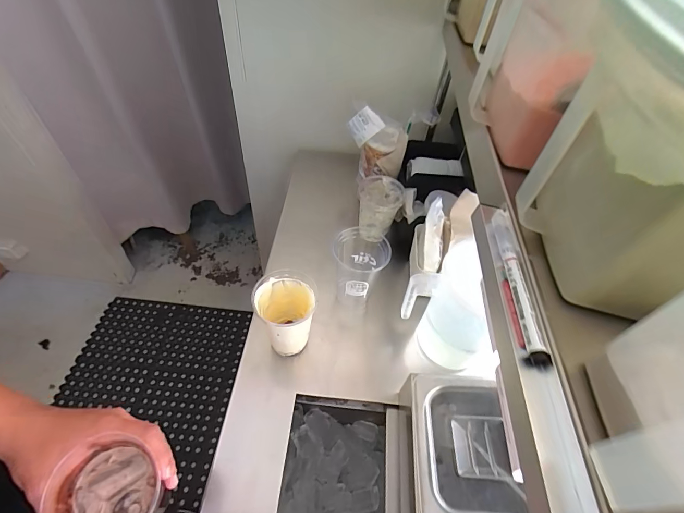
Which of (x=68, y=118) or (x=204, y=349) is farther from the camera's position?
(x=204, y=349)

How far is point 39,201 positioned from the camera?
47.28 inches

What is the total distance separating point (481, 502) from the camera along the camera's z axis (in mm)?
392

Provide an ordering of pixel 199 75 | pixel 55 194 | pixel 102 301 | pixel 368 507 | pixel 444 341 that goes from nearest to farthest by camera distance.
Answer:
1. pixel 444 341
2. pixel 368 507
3. pixel 199 75
4. pixel 55 194
5. pixel 102 301

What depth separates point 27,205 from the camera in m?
1.20

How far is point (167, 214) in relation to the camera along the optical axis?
1.51 metres

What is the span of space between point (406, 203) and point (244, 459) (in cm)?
55.2

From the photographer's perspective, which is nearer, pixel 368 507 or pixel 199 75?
pixel 368 507

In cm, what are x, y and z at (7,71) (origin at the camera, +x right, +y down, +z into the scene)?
(-88.3, -48.8, 91.7)

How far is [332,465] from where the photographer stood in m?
0.67

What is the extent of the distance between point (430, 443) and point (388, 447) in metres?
0.15

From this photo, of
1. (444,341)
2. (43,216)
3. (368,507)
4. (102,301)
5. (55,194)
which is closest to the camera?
(444,341)

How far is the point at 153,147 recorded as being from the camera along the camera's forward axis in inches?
53.87

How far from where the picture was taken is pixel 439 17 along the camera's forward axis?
0.70 metres

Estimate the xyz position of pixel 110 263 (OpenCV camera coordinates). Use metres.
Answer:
(-0.979, 0.028, 1.473)

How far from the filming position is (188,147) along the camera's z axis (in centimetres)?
136.5

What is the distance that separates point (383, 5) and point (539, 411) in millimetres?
536

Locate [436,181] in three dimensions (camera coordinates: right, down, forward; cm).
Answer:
(19.8, -15.9, 73.3)

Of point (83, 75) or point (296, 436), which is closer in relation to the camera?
point (296, 436)

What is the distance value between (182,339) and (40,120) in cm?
88.7

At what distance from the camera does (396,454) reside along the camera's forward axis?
21.48 inches

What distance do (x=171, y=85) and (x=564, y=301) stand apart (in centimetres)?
132.7

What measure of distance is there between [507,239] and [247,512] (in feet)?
1.97
